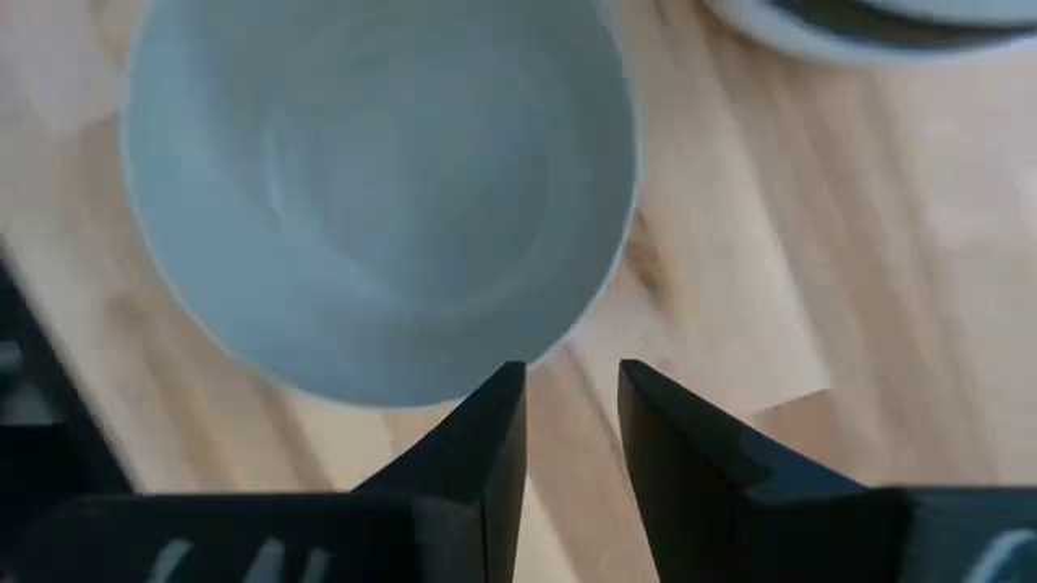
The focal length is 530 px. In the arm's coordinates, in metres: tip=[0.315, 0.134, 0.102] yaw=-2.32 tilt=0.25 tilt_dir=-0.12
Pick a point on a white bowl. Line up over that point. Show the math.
White bowl: at (379, 154)
Going straight down, the gripper lands at: (589, 314)
Offset right in the picture ~ -0.087 m
Offset up in the picture ~ 0.057 m
Picture right, in the arm's axes = (cos(yaw), sin(yaw)) = (cos(-2.32), sin(-2.32)) = (-0.681, -0.732)
Picture up, in the arm's axes = (-sin(yaw), cos(yaw)) = (0.732, -0.681)
Move = offset right * picture right + offset up * picture up = -0.087 * (-0.681, -0.732) + 0.057 * (0.732, -0.681) = (0.101, 0.025) m
Target = tip + move = (0.315, 0.134) + (0.101, 0.025) = (0.416, 0.159) m
Distance to move = sqrt(0.101**2 + 0.025**2) = 0.104 m
Lined up already (within 0.02 m)? 0.104 >= 0.02, so no
